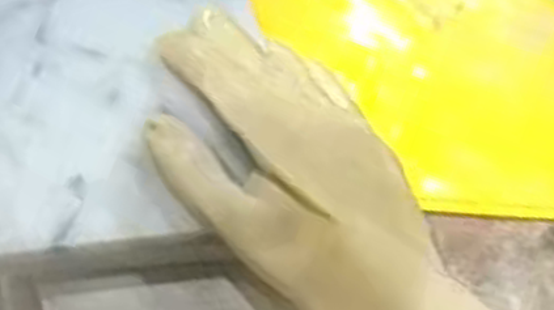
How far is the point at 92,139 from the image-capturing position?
0.41 meters

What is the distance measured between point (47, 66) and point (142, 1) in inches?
2.60

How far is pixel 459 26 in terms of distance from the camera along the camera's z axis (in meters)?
0.52

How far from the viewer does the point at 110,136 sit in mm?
410

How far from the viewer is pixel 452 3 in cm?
52.4

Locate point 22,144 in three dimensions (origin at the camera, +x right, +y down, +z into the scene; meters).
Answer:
(-0.110, -0.004, 0.407)

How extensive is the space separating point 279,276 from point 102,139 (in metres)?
0.11

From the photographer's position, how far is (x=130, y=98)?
1.401 feet

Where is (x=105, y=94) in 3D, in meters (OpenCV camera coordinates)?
(-0.078, -0.027, 0.427)

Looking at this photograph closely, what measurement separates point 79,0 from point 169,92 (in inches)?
3.15

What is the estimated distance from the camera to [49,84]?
43.0 cm

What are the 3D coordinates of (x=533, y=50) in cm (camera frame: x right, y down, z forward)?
(13.2, -5.5, 50.7)

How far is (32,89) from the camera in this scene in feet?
1.40

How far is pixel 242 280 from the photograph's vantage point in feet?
1.30

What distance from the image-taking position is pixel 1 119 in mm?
415

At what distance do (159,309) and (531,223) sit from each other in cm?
16.9
